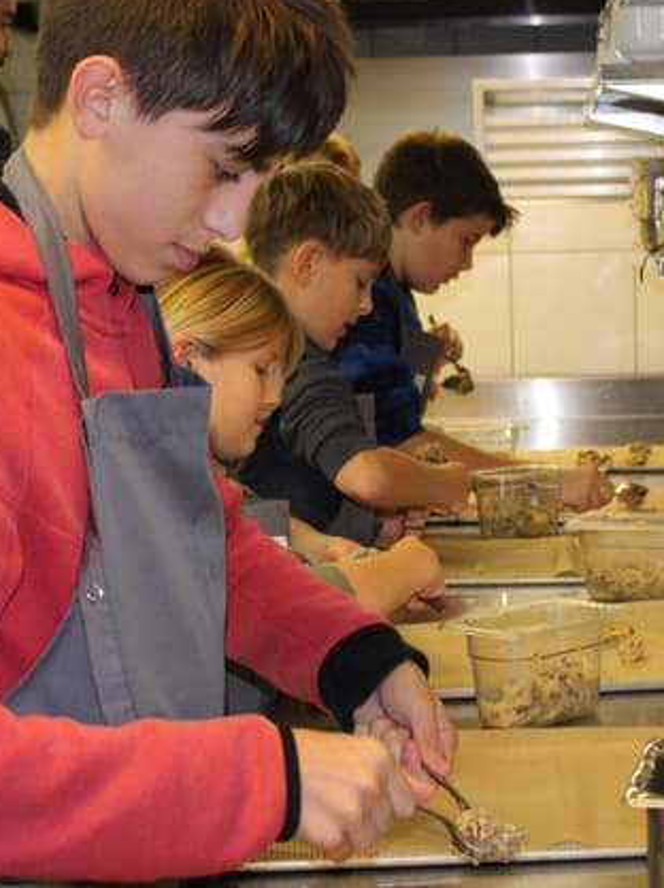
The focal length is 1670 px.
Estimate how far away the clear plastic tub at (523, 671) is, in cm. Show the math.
Opposite edges: (457, 627), (606, 626)
Physical size ≈ 12.3 cm
Size in pixels = √((606 − 457)² + (627 − 626)²) = 149 px
Depth = focal length × physical size / size in pixels = 1670 × 12.3 / 149 = 137.9 cm
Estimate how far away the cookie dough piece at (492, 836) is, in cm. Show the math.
Opposite edges: (457, 836), (522, 836)
Physical size ≈ 4.3 cm
Size in pixels = 522 − 457 = 65 px
Depth = focal length × physical size / size in pixels = 1670 × 4.3 / 65 = 110.5 cm
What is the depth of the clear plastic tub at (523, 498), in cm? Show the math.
Opposite edges: (476, 503), (562, 503)
Physical size ≈ 11.9 cm
Size in pixels = 562 − 476 = 86 px
Depth = focal length × physical size / size in pixels = 1670 × 11.9 / 86 = 231.1 cm
